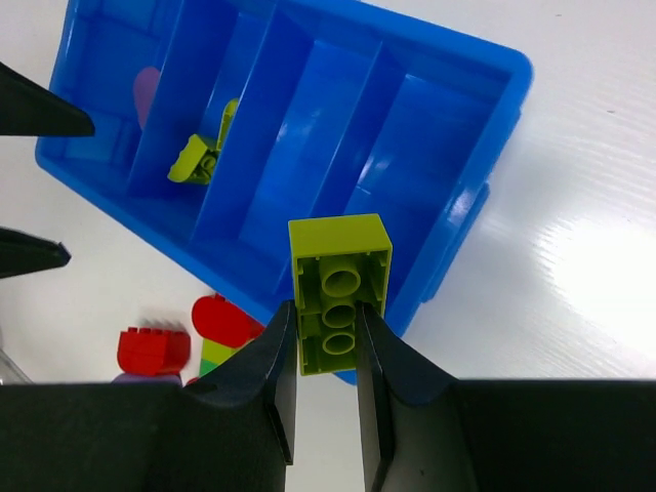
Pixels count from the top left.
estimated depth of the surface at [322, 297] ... 5.5 in
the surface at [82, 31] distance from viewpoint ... 12.8 in
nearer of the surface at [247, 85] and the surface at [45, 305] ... The surface at [247, 85]
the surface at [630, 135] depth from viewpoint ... 9.5 in
